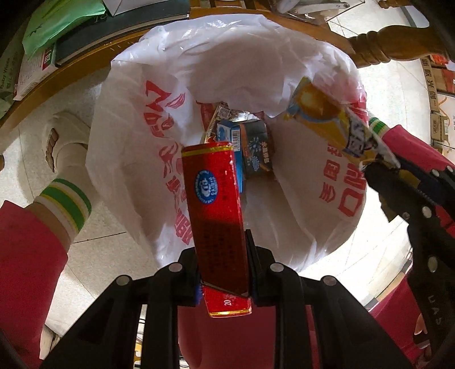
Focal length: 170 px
If this image were projected onto a see-through screen, is the yellow snack wrapper on the left or right for viewers on the projector's side?
A: right
B: left
=> A
A vertical line starts at the photo's centre and slides sideways. To cross the yellow snack wrapper before reaching a side edge, which way should it slide, right or left?
A: right
B: left
=> A
